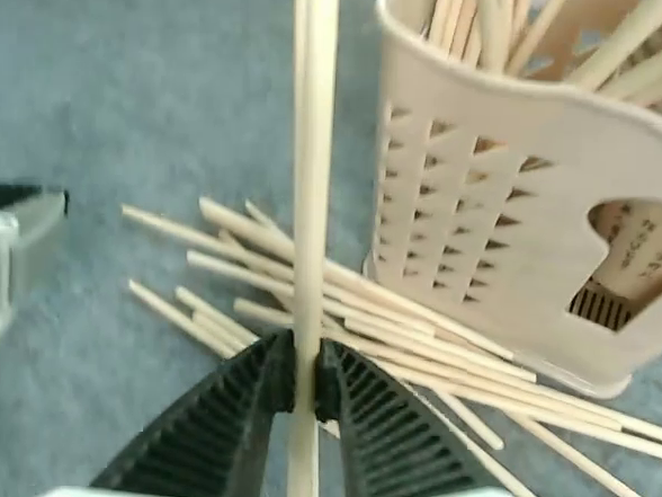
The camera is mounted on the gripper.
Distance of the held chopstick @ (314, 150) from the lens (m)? Approximately 0.111m
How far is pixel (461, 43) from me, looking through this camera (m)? Approximately 0.196m
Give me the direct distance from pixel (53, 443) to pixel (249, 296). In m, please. Approximately 0.114m
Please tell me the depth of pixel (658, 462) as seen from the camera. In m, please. Approximately 0.229m
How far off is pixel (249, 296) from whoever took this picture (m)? Approximately 0.281m
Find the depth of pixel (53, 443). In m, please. Approximately 0.239m
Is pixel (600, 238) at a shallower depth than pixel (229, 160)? Yes
